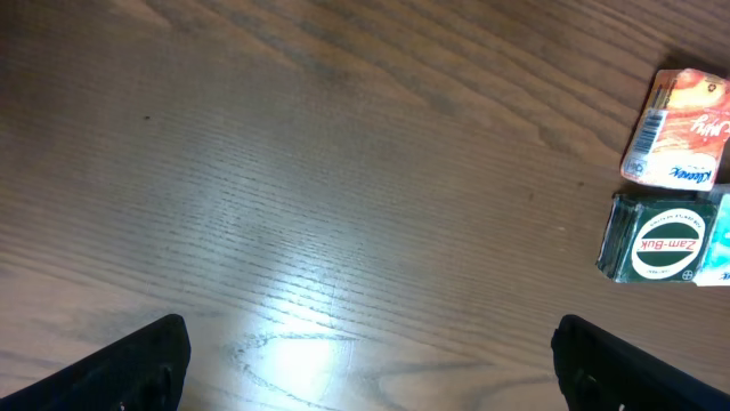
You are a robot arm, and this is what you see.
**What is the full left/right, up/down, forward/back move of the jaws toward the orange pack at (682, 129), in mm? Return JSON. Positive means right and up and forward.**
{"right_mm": 202, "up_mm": 13, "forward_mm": 162}

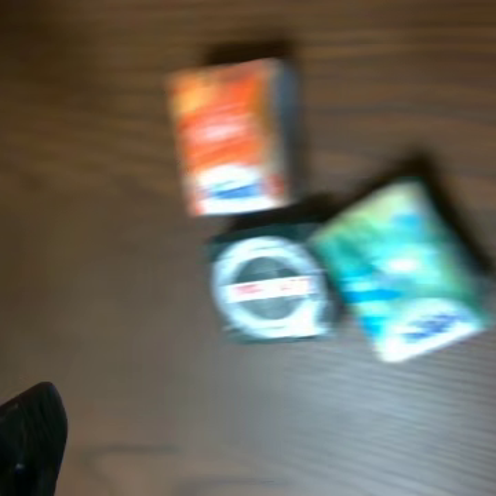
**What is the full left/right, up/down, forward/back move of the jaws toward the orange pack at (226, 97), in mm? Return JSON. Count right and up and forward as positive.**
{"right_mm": -26, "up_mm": 47, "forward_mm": 151}

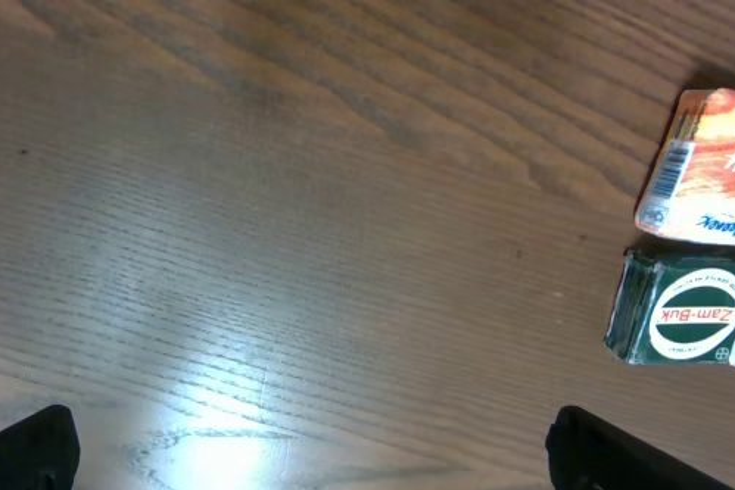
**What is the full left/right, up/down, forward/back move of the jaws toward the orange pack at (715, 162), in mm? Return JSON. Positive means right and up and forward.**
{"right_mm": 201, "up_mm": 15, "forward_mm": 163}

